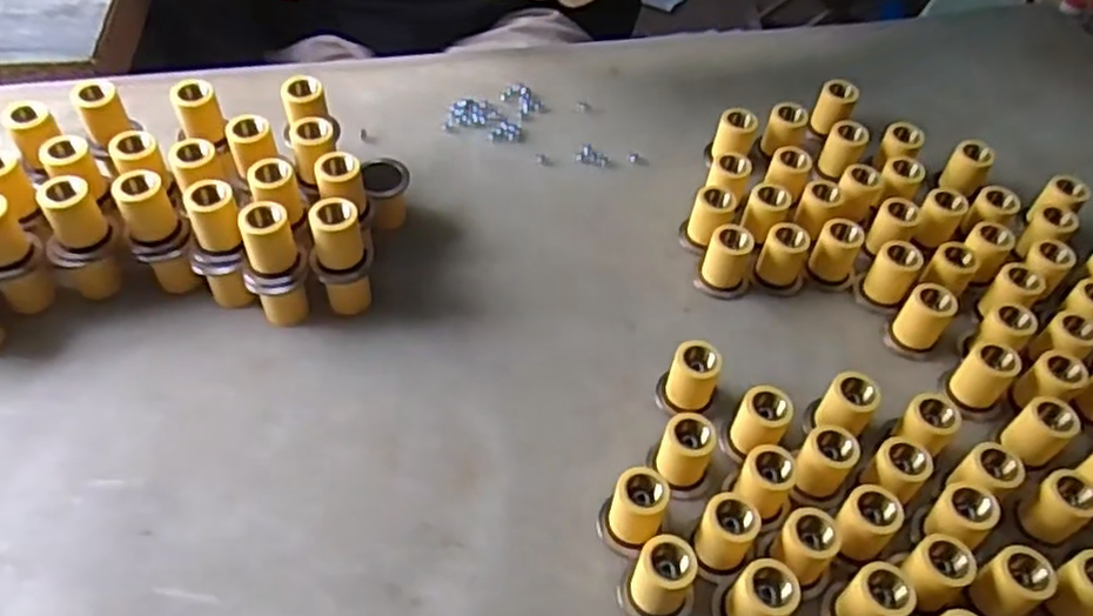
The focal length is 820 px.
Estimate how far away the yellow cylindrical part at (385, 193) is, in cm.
45.3
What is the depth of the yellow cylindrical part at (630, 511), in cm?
34.5
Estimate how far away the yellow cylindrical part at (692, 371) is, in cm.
39.2
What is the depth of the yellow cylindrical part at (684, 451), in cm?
36.6
